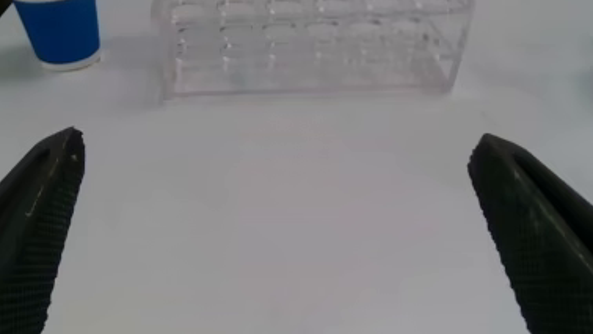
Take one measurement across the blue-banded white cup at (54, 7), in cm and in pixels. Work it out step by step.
Real size ≈ 6.3 cm
Endpoints: (18, 11), (95, 4)
Size in the image = √((95 − 18)² + (11 − 4)²) = 77 px
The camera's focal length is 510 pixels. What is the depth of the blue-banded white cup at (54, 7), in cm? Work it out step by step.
Distance = focal length × real size ÷ size in the image = 510 × 6.3 ÷ 77 = 41.7 cm
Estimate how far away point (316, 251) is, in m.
0.291
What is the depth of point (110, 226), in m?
0.313
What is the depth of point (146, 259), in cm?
29.2
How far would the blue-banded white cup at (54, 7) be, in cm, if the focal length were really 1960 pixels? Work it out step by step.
Distance = focal length × real size ÷ size in the image = 1960 × 6.3 ÷ 77 = 160.4 cm
